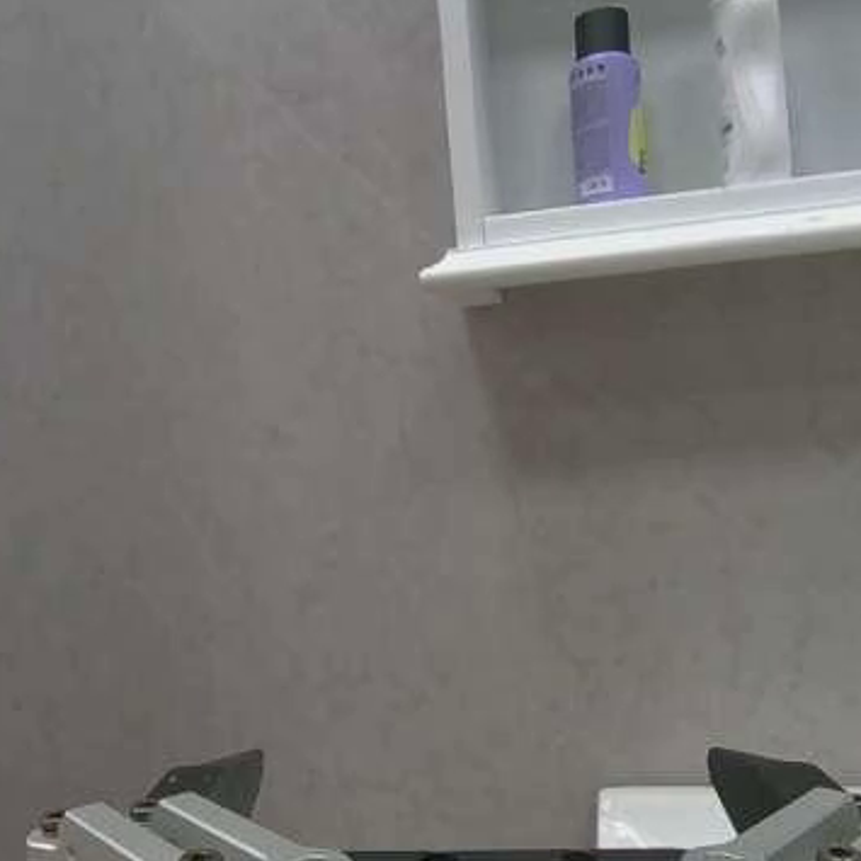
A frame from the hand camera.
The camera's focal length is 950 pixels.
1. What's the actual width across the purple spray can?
4.2 cm
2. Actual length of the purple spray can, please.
11.7 cm
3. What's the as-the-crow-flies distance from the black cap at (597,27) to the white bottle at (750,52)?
9.5 cm
